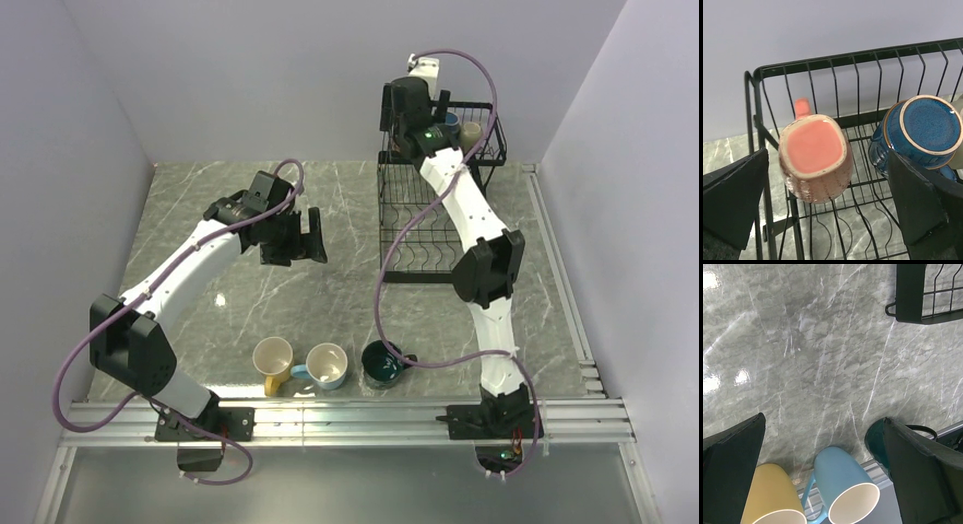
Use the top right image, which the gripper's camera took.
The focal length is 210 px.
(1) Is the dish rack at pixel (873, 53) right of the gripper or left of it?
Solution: Right for the dish rack at pixel (873, 53).
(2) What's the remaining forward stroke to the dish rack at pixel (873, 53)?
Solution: That'd be 114 millimetres.
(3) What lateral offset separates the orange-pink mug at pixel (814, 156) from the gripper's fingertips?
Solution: Estimate: 7 millimetres to the left.
